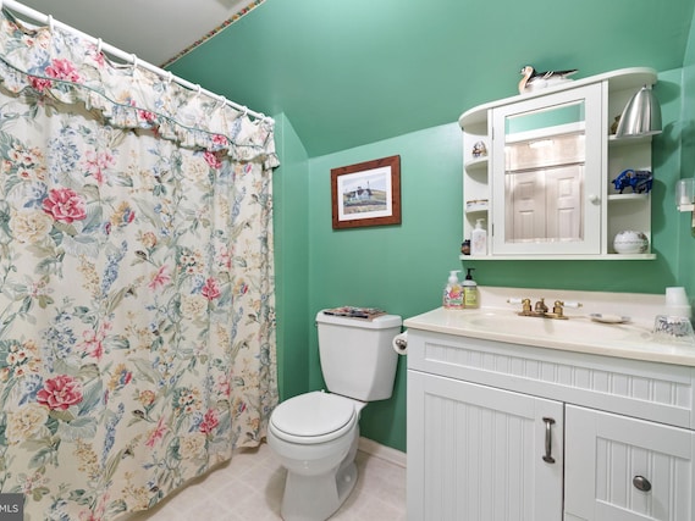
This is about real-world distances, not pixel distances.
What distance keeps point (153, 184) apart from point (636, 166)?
1911 millimetres

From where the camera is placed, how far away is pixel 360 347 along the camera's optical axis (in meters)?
1.65

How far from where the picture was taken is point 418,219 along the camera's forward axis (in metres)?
1.73

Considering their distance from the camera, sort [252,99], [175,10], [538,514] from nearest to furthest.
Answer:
[538,514] → [175,10] → [252,99]

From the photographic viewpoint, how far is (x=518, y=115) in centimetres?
137

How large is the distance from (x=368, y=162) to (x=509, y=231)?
0.83 meters

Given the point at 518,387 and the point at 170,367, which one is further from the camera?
the point at 170,367

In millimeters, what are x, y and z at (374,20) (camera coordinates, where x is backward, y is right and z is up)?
(-1357, 107, 997)

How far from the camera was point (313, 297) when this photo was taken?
210cm

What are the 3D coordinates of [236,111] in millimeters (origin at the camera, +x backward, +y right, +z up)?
(-1713, -601, 799)

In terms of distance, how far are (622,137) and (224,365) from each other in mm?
1943

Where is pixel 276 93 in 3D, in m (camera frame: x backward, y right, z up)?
(-1.82, -0.41, 0.94)

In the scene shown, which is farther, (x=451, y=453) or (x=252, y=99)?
(x=252, y=99)

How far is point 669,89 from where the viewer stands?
122 cm

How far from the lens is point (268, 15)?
57.5 inches

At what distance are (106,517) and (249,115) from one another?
2.02 meters

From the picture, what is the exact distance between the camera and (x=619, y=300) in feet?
4.26

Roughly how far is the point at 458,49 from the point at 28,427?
2.14 m

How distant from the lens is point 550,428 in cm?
98

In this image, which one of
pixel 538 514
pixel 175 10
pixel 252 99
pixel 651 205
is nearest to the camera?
pixel 538 514

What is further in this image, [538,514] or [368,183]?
[368,183]

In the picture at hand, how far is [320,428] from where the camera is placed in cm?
131

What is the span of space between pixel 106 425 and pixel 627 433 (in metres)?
1.73
